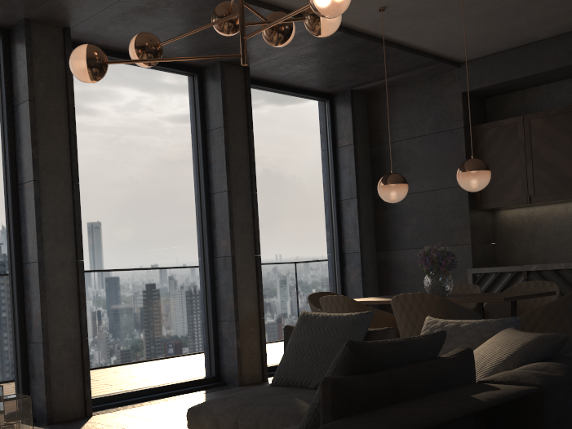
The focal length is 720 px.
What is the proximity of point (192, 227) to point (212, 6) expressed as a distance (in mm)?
2100

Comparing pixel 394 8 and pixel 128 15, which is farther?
pixel 394 8

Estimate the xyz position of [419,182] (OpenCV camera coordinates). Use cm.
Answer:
(144, -34, 787)

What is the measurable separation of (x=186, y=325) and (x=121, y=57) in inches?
95.8

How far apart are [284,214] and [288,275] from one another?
636 mm

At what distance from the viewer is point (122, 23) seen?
563 cm

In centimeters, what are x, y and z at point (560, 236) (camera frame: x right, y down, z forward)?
(273, 23, 729)

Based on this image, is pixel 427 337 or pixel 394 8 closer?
pixel 427 337

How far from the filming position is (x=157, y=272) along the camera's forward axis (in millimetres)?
6341

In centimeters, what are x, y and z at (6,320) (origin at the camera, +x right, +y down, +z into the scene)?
(-211, 79, 530)

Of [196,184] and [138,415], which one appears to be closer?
[138,415]

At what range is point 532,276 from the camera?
22.6 ft

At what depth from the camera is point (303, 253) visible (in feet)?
25.5

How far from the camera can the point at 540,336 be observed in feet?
9.56

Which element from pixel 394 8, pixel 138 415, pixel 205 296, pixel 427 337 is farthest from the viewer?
pixel 205 296

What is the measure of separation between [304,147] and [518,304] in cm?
309

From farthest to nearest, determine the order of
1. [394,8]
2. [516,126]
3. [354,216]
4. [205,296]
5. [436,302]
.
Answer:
[354,216] > [516,126] > [205,296] > [394,8] > [436,302]

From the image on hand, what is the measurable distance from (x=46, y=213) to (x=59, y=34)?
4.58 feet

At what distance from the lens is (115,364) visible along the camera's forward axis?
593cm

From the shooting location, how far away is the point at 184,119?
676 centimetres

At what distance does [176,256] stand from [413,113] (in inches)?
123

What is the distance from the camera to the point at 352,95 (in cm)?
816

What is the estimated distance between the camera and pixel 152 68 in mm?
6562
